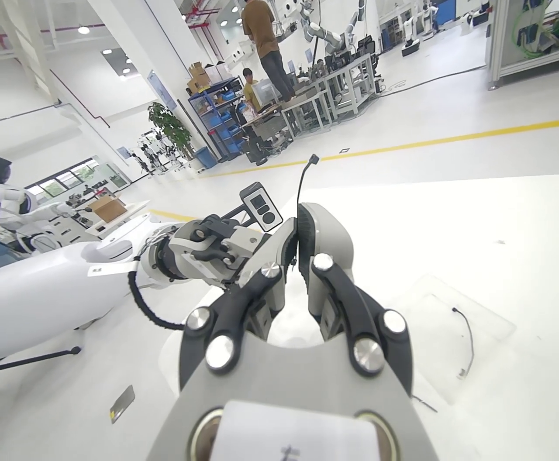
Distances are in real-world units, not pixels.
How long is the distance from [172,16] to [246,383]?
6.42 meters

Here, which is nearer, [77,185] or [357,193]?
[357,193]

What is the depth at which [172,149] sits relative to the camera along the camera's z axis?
18.793 ft

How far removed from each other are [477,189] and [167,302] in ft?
6.89

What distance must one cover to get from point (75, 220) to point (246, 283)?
3833 millimetres

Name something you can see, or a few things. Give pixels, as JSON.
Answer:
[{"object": "clear flat tray", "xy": [488, 313]}, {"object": "thin black zip tie", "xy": [299, 193]}, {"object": "spare black zip tie", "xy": [471, 338]}]

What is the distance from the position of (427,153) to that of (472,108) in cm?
91.8

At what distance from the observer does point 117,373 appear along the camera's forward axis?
1.28 m

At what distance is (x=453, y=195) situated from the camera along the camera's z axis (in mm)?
408

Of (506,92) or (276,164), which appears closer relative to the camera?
(506,92)

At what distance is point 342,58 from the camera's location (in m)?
3.46

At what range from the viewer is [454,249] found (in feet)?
1.04

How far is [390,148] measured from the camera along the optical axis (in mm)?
2117

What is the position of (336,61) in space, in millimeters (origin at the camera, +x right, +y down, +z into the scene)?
(715, -2739, 3468)

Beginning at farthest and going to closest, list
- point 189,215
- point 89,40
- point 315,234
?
point 89,40 → point 189,215 → point 315,234

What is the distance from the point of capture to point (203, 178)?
4839 mm

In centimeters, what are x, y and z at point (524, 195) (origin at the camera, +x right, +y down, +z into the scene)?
(40.0, -3.4, 34.1)

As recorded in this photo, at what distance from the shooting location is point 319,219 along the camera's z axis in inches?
4.02
